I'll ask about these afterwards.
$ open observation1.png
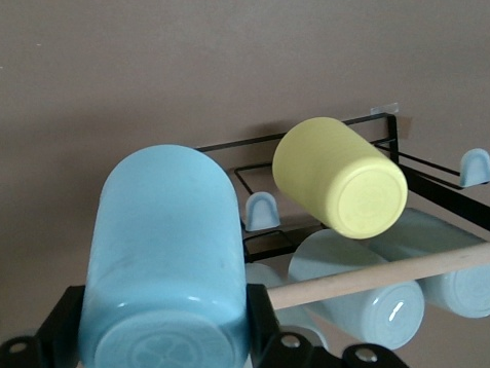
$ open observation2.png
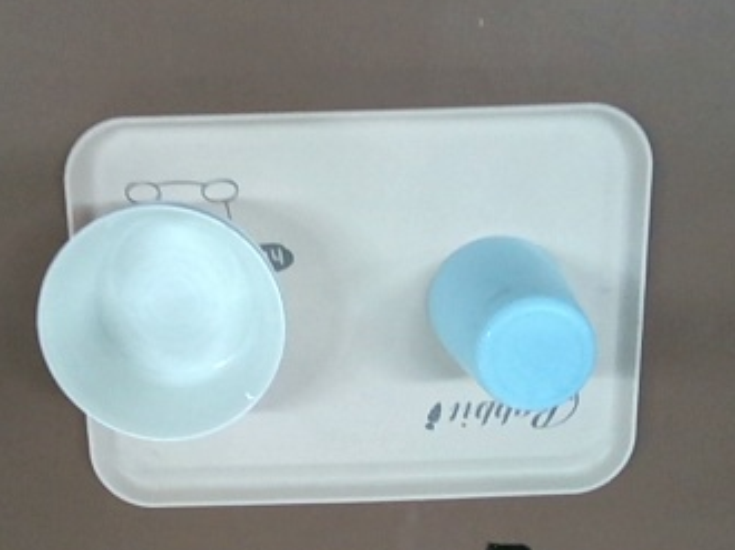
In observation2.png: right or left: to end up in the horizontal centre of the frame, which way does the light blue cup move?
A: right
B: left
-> B: left
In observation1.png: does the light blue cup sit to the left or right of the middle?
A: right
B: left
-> B: left
